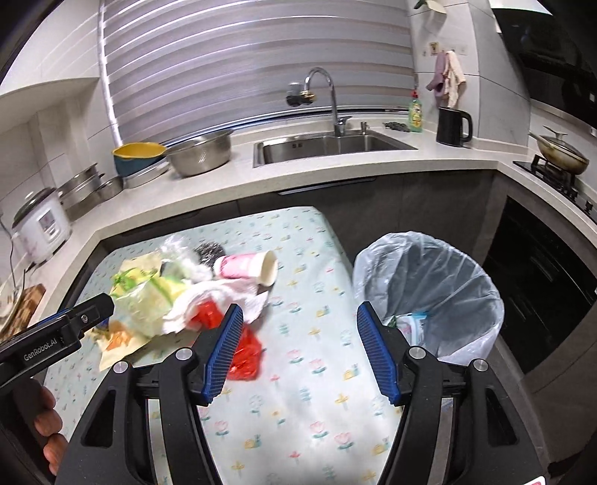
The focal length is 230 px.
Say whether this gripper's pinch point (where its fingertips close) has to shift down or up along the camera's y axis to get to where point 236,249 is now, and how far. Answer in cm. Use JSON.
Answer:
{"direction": "up", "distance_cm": 3.9}

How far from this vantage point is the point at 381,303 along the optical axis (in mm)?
414

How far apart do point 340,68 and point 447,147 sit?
2.150 feet

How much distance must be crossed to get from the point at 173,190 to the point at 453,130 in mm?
1088

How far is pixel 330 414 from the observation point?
19.9 cm

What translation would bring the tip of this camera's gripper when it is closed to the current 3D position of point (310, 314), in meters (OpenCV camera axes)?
(0.014, 0.051, 0.180)

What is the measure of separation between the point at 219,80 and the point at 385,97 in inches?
34.20

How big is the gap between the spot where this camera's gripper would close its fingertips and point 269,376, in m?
0.164

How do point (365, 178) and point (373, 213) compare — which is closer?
point (365, 178)

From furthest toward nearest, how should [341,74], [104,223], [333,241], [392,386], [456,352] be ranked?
[341,74]
[104,223]
[333,241]
[456,352]
[392,386]

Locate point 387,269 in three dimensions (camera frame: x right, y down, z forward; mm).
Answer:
(156, 33, 394)

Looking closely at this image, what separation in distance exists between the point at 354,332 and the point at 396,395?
0.227m

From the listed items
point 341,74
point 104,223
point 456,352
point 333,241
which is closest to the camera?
point 456,352

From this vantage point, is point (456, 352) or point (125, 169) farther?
point (125, 169)

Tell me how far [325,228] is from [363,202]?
0.867ft

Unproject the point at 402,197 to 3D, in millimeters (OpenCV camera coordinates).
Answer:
(330, -173, 687)

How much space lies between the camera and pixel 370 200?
2.218 ft

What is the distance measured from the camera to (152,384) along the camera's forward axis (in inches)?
2.38

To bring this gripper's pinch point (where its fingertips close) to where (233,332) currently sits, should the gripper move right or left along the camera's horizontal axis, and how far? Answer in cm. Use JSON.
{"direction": "left", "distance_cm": 3.3}

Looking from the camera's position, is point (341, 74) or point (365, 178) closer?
point (365, 178)

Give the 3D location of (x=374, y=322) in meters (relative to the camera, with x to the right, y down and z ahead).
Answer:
(0.034, 0.032, 0.097)

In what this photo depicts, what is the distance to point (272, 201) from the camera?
617 mm

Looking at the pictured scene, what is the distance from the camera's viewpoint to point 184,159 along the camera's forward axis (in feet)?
2.183

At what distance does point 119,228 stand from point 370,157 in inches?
31.26

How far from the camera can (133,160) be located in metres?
0.719

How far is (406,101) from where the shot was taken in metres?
1.022

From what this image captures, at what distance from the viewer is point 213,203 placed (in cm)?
57.9
